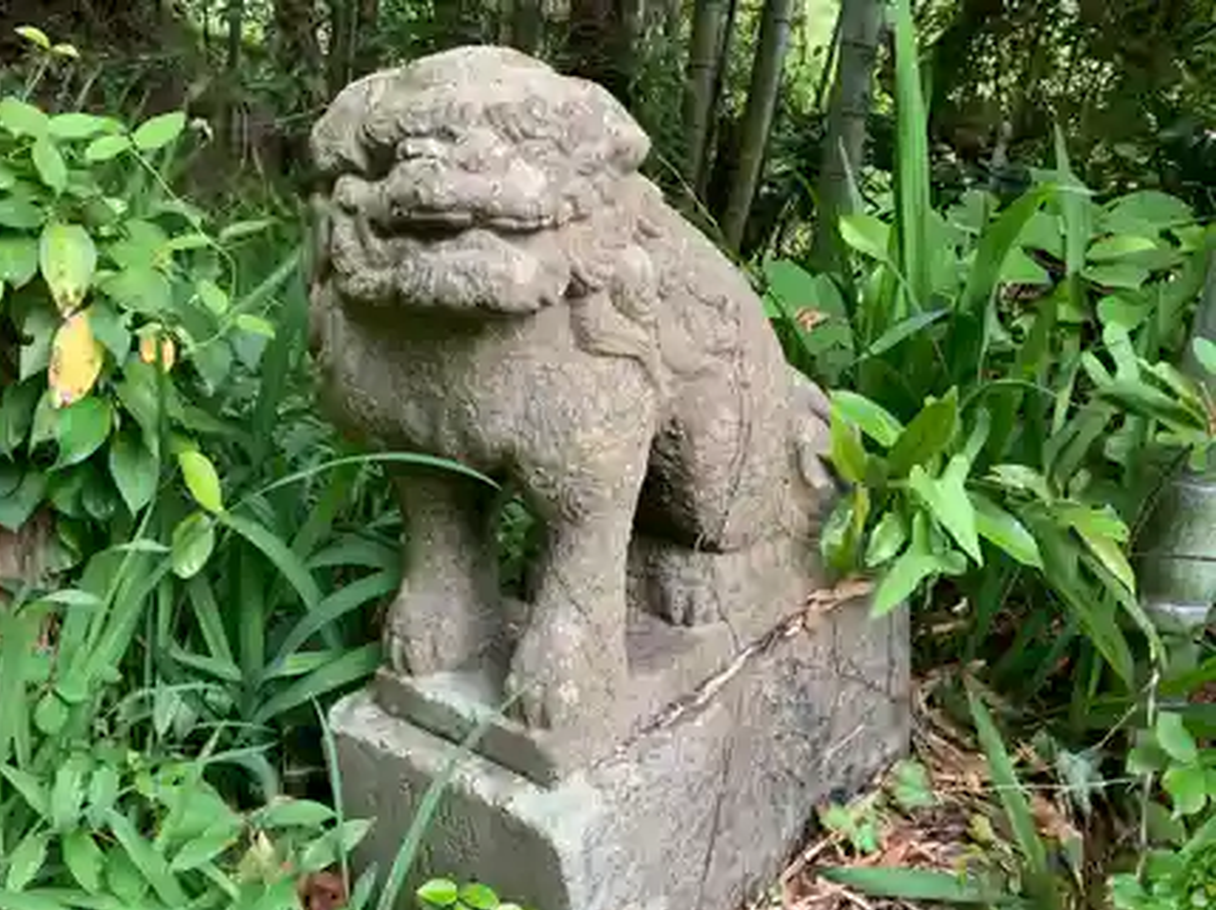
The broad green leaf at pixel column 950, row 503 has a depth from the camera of 1.99 m.
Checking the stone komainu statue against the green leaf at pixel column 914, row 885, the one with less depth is the stone komainu statue.
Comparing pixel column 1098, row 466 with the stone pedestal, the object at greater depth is pixel column 1098, row 466.
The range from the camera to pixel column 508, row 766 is 1.92 m.
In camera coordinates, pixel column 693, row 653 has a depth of 2.03 m.
